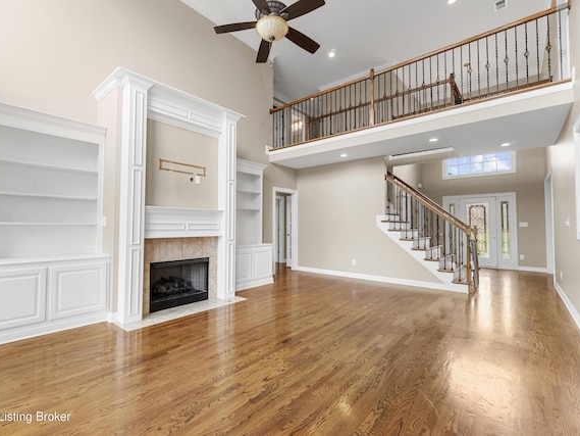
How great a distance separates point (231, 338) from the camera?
9.65 feet

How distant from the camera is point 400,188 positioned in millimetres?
6212

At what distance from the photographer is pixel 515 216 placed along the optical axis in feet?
25.2

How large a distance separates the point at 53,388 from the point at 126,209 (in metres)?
1.90

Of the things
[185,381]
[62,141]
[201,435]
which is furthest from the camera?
[62,141]

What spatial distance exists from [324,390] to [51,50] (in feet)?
16.0

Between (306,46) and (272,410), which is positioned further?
(306,46)

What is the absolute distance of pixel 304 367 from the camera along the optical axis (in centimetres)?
236

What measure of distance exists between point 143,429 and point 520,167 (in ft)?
31.3

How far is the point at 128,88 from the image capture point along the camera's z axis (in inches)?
132

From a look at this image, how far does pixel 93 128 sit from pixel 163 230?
1.57 meters

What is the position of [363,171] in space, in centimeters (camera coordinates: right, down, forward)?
(165, -106, 638)

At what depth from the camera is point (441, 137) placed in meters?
4.77

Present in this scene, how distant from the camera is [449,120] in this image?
14.0ft

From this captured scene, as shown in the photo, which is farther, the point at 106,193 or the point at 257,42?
the point at 257,42

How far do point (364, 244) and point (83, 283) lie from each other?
509cm

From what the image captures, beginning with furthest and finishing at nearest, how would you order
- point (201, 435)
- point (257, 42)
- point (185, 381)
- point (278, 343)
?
1. point (257, 42)
2. point (278, 343)
3. point (185, 381)
4. point (201, 435)

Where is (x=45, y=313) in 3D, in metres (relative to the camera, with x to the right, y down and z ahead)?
(-2.64, 1.03, 2.97)

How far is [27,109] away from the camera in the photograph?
3.01m

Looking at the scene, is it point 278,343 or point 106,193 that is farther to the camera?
point 106,193

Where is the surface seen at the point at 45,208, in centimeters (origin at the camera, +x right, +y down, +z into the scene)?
(-300, -11, 337)

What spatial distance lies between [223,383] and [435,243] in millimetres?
8519

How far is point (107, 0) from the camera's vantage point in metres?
3.99
